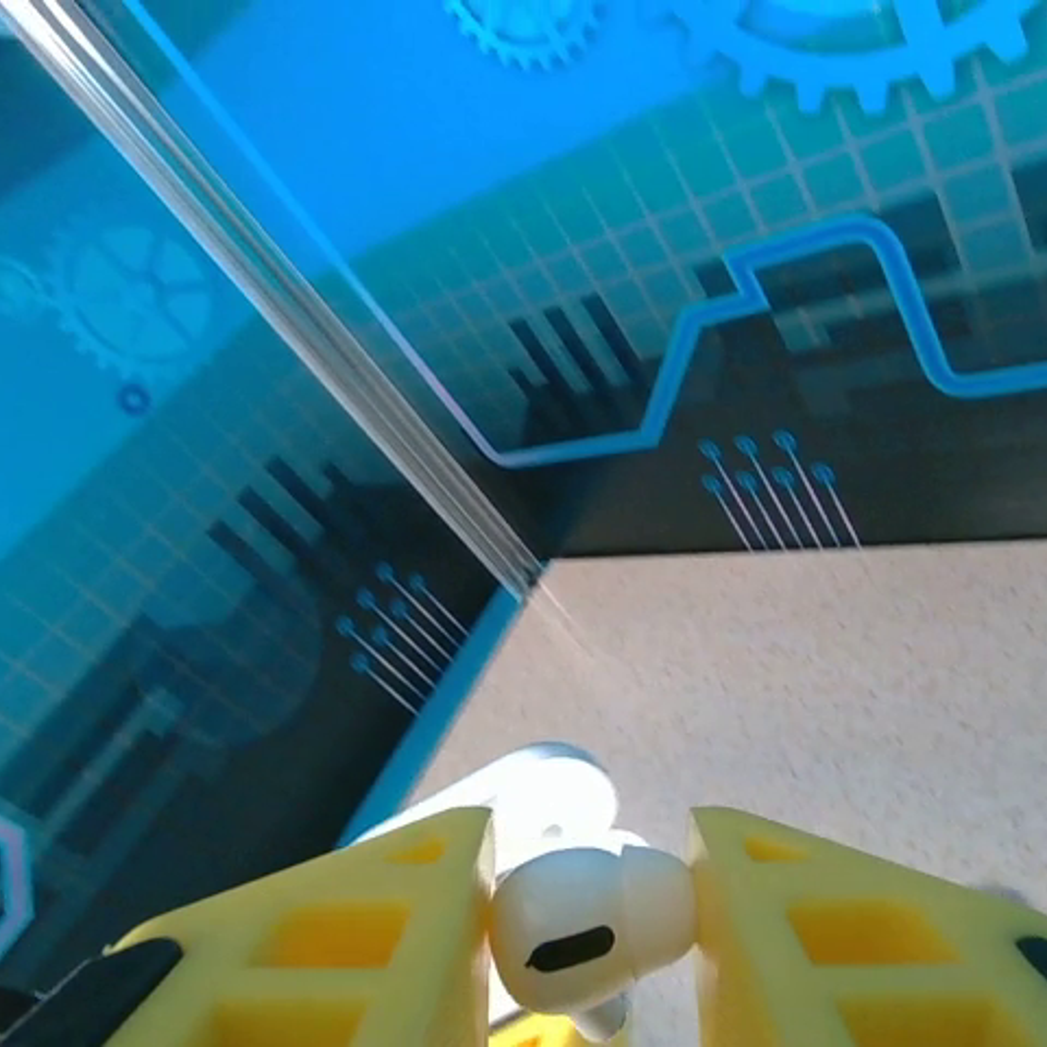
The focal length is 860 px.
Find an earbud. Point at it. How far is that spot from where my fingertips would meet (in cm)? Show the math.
Where the fingertips would meet: at (591, 849), depth ~ 9.3 cm
Earbud: at (583, 917), depth ~ 8.1 cm
Ahead = object depth - fingertip depth = 8.1 - 9.3 = -1.2 cm
Right of the fingertips ~ -0.1 cm
Down from the fingertips ~ 0.2 cm
Distance = sqrt(ahead**2 + right**2 + down**2) = sqrt((-1.2)**2 + (-0.1)**2 + 0.2**2) = 1.2 cm
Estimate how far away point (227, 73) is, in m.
0.682
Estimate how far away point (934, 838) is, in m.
0.532
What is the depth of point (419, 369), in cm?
85.9
